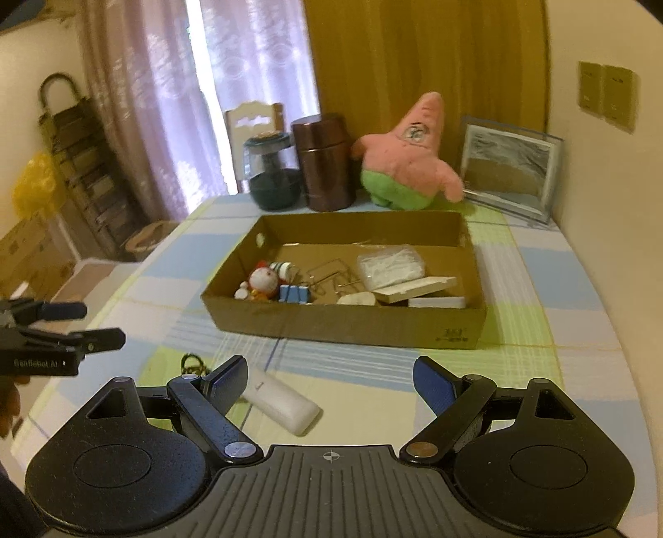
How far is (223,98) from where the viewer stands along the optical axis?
4.394 feet

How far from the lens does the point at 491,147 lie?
508 mm

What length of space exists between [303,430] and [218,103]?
1651 millimetres

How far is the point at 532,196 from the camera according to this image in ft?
1.58

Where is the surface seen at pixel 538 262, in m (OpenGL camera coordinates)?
(0.333, 0.039, -0.418)

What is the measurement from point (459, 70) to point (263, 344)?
0.61m

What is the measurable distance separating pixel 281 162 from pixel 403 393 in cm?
53.1

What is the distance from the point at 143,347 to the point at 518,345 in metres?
0.51

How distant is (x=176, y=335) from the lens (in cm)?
40.8

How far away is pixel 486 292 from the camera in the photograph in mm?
391

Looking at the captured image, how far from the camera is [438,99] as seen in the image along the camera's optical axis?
1.556 ft

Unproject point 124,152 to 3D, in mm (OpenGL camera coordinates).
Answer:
(-1433, 938, -1658)

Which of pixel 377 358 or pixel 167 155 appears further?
pixel 167 155

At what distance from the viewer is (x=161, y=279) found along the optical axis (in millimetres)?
519

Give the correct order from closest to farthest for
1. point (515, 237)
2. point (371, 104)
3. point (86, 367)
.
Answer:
1. point (86, 367)
2. point (515, 237)
3. point (371, 104)

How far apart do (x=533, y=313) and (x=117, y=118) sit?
2364 mm

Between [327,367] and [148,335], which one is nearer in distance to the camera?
[327,367]

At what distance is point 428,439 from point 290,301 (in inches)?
14.55

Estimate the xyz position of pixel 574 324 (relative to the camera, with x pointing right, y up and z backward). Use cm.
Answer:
(32.3, -5.0, -31.6)

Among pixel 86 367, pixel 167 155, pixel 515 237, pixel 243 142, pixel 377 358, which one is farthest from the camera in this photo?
pixel 167 155

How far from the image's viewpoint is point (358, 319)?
12.89 inches

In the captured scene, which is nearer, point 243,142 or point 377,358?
point 377,358

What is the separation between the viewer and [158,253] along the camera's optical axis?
23.55 inches
